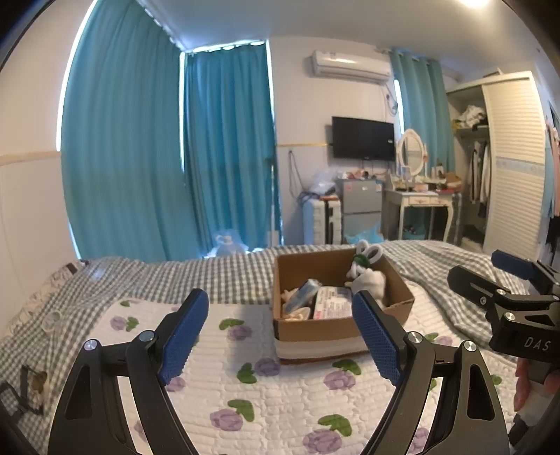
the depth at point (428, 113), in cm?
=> The camera is 176.5 centimeters from point (428, 113).
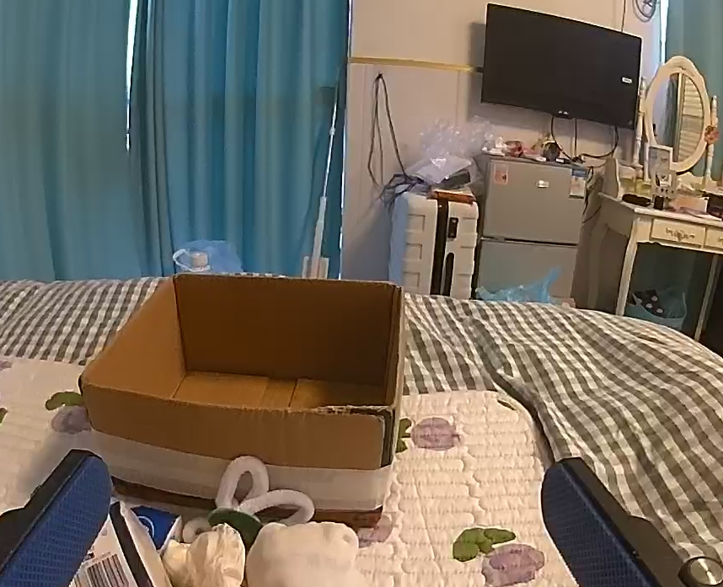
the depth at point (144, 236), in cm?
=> The camera is 225.3 centimeters from point (144, 236).
